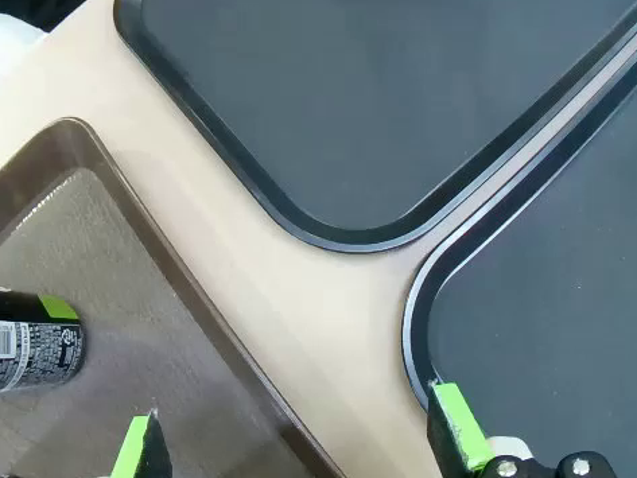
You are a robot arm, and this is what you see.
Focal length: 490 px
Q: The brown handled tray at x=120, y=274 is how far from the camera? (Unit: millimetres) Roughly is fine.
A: 252 mm
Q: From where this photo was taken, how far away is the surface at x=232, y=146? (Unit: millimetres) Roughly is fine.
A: 261 mm
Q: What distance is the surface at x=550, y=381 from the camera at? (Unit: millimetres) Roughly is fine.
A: 229 mm
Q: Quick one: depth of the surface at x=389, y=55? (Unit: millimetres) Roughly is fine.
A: 264 mm
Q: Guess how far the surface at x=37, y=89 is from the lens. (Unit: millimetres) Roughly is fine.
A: 282 mm
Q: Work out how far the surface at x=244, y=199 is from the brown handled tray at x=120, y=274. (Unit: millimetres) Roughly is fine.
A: 80 mm
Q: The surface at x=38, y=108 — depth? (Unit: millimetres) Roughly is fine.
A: 280 mm
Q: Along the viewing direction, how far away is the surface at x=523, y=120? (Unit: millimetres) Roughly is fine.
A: 252 mm
